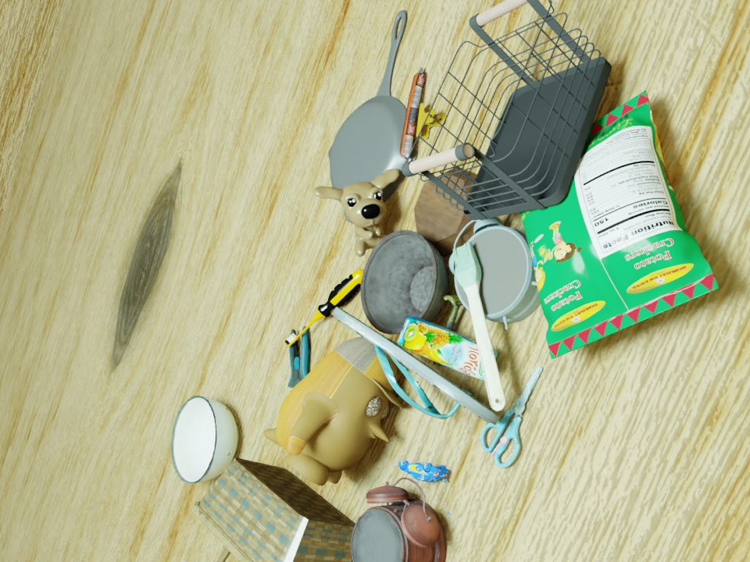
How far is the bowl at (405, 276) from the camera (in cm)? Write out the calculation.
Opposite edges: (397, 231), (397, 334)
Actual span across the line of sight ≈ 14.5 cm
Span in the image = 334 - 231 = 103 px
Focal length ≈ 720 px
Depth = focal length * actual span / span in the image = 720 * 14.5 / 103 = 101.4 cm
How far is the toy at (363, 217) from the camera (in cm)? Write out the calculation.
Opposite edges: (315, 193), (400, 172)
Actual span across the line of sight ≈ 13.2 cm
Span in the image = sqrt((400 - 315)^2 + (193 - 172)^2) = 88 px
Depth = focal length * actual span / span in the image = 720 * 13.2 / 88 = 108.0 cm
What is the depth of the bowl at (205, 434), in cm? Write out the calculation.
Opposite edges: (198, 395), (198, 482)
Actual span across the line of sight ≈ 15.6 cm
Span in the image = 482 - 395 = 87 px
Depth = focal length * actual span / span in the image = 720 * 15.6 / 87 = 129.1 cm
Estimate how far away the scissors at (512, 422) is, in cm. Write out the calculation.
Opposite edges: (535, 367), (508, 467)
Actual span across the line of sight ≈ 12.8 cm
Span in the image = sqrt((535 - 508)^2 + (467 - 367)^2) = 104 px
Depth = focal length * actual span / span in the image = 720 * 12.8 / 104 = 88.6 cm
